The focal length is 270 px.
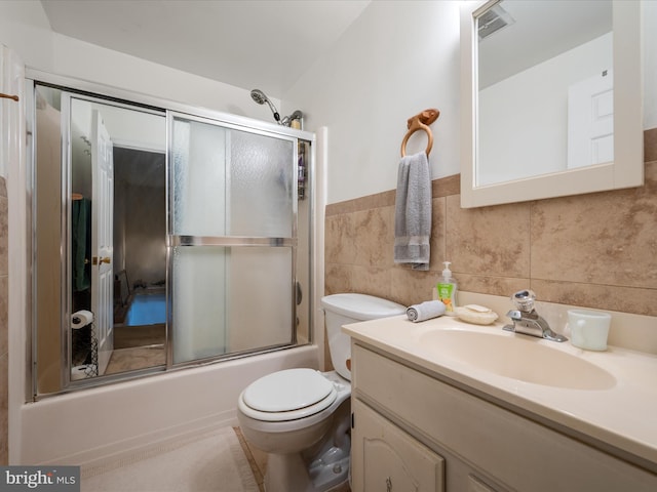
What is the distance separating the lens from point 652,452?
12.7 inches

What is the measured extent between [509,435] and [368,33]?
1.76 meters

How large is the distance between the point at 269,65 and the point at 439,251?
180 cm

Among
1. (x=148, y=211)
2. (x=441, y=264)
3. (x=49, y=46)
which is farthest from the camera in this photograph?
(x=148, y=211)

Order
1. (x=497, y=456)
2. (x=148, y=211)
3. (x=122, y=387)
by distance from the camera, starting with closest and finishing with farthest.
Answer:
(x=497, y=456), (x=122, y=387), (x=148, y=211)

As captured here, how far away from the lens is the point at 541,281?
2.65 feet

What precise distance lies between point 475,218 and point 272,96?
208 cm

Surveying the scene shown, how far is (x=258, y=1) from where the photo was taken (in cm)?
145

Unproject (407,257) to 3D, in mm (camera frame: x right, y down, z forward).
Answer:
(321, 48, 1119)

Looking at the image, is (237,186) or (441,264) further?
(237,186)

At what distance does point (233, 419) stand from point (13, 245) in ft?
4.31

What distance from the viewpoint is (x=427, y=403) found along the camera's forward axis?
0.60 metres

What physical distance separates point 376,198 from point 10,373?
1.73 m

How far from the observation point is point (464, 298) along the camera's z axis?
99 cm

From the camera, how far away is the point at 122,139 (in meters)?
1.83

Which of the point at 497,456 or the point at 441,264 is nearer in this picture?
the point at 497,456

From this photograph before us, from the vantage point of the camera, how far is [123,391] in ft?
4.34

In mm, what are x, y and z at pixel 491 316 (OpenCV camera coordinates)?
(499, 216, 841)

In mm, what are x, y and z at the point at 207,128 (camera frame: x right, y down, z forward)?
(-705, -687, 1602)

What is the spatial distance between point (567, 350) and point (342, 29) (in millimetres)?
1878

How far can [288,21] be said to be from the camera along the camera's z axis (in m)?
1.57

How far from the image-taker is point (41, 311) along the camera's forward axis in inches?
49.4

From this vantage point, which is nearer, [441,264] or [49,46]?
[441,264]
